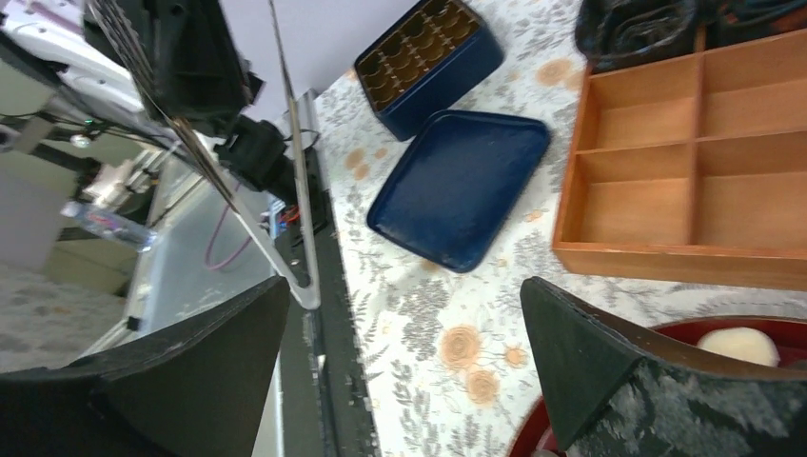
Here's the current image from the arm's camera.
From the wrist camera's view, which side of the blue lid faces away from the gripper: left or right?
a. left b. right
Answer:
b. right
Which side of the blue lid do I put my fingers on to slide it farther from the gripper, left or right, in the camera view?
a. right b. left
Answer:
b. left
